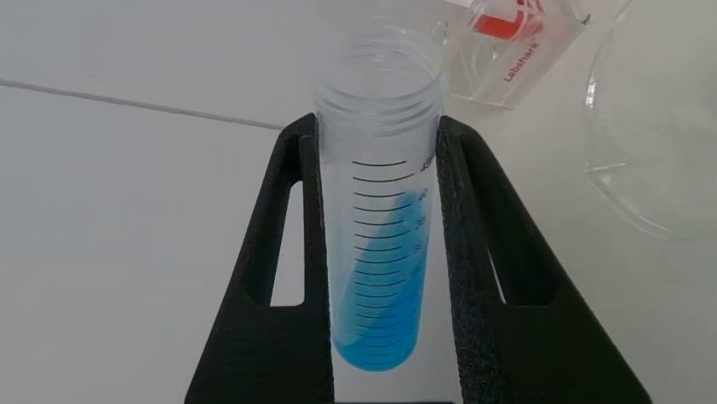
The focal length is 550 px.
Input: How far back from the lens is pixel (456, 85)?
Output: 384 millimetres
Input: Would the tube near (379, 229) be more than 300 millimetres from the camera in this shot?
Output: no
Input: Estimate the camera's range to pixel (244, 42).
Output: 479 millimetres
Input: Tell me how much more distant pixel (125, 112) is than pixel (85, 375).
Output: 94 millimetres
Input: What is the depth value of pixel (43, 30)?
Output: 408 millimetres
